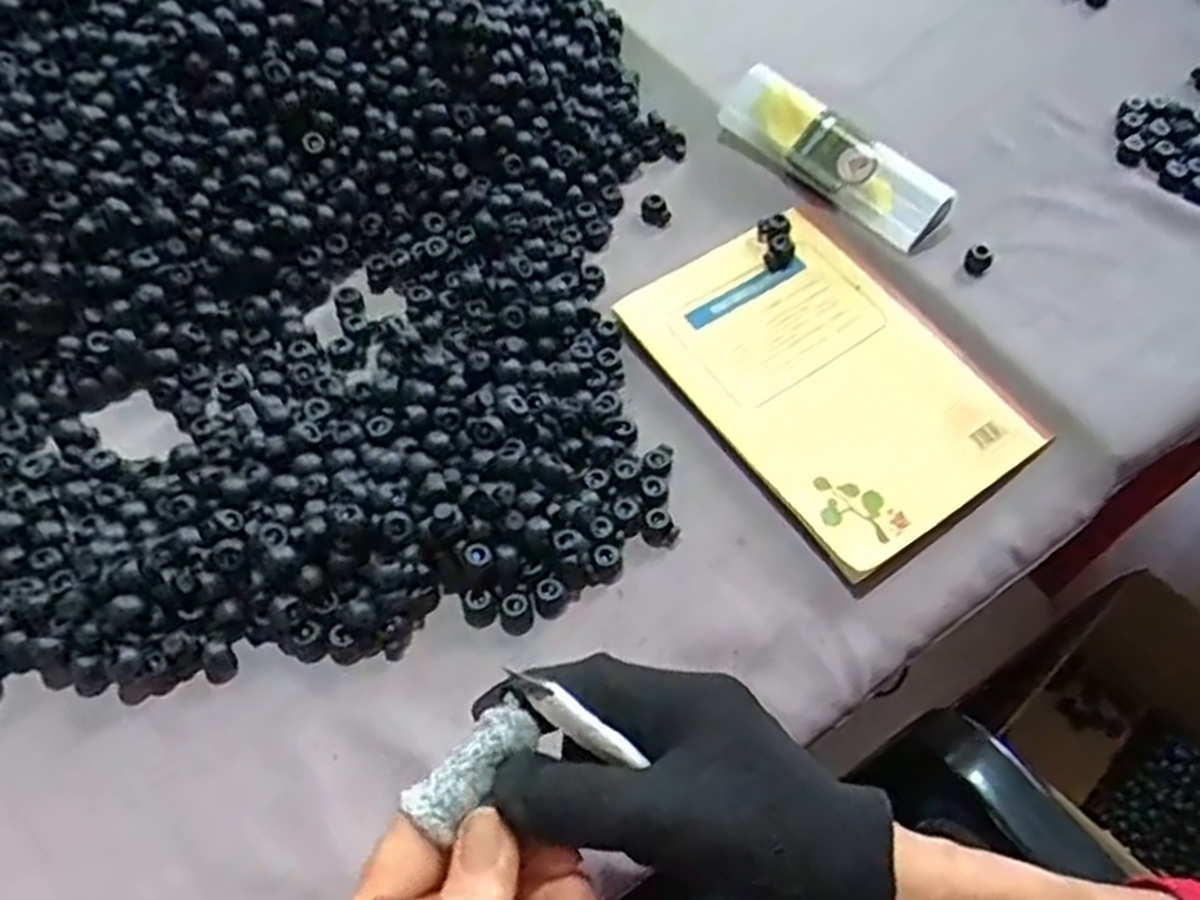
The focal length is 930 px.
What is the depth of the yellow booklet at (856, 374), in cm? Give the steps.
Edge pixels: (714, 248), (954, 516)
Physical span ≈ 19.4 cm
Apparent span = √((954 - 714)² + (516 - 248)²) = 360 px
Depth = focal length · physical span / apparent span = 930 · 19.4 / 360 = 50.1 cm
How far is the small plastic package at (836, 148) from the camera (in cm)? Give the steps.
Edge pixels: (731, 90), (939, 227)
Physical span ≈ 14.8 cm
Apparent span = √((939 - 731)² + (227 - 90)²) = 249 px
Depth = focal length · physical span / apparent span = 930 · 14.8 / 249 = 55.3 cm
